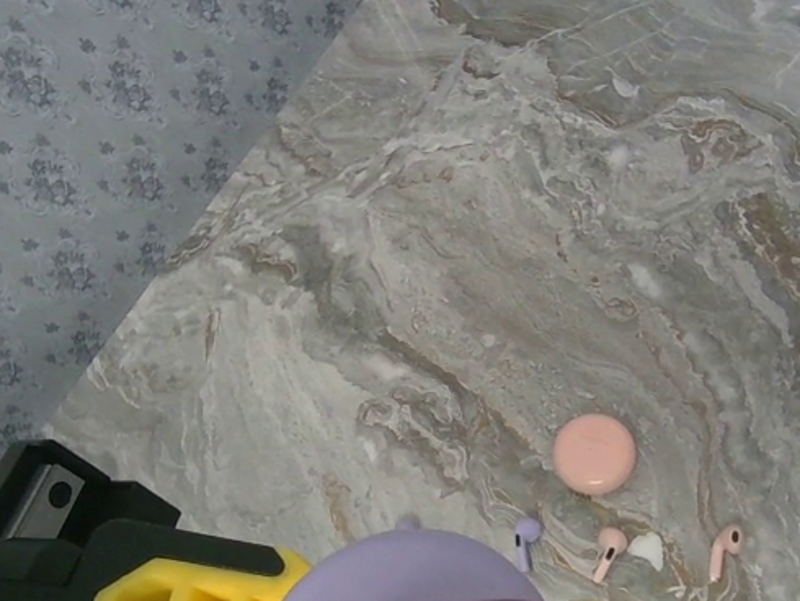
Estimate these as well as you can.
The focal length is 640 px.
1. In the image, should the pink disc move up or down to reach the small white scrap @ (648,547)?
down
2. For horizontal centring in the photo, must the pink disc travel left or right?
left
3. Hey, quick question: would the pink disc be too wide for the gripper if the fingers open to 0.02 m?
yes
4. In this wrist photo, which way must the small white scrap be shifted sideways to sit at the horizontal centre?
left
